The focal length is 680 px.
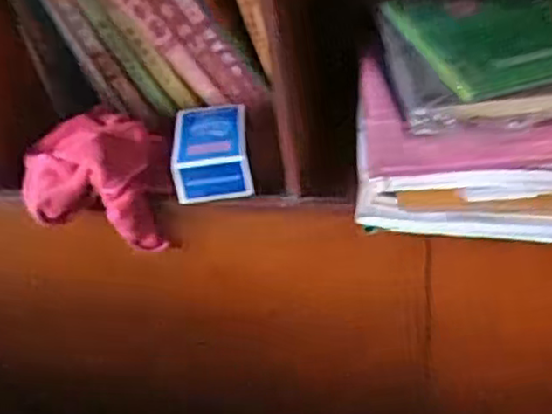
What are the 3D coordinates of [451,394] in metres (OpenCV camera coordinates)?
(0.203, 0.218, 0.758)

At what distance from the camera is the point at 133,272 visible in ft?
2.328

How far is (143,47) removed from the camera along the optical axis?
26.83 inches

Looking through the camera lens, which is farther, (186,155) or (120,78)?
(120,78)

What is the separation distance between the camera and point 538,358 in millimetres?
720

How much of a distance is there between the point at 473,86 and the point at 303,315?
14.19 inches

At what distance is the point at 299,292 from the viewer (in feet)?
2.356

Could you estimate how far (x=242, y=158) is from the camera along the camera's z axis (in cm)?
63.3

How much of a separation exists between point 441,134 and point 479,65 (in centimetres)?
5.5

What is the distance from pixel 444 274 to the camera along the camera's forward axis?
68.8 centimetres

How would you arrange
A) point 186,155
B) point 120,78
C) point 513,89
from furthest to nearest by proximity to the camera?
point 120,78, point 186,155, point 513,89

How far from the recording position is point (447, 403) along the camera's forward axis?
76.3 cm

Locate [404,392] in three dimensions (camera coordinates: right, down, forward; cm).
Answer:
(14.9, 21.6, 76.7)

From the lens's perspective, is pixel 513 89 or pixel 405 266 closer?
pixel 513 89

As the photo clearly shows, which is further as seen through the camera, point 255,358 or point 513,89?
point 255,358

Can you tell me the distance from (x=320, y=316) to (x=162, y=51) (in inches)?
12.18

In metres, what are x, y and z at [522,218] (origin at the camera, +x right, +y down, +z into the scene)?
(0.211, 0.010, 0.554)

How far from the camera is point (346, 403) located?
78.2 cm

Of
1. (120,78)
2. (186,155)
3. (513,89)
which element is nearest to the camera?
(513,89)

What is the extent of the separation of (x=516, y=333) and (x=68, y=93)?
52.7 cm

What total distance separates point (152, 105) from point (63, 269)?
18.3cm

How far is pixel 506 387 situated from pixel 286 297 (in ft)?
0.903

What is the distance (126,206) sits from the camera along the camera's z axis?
0.652 meters
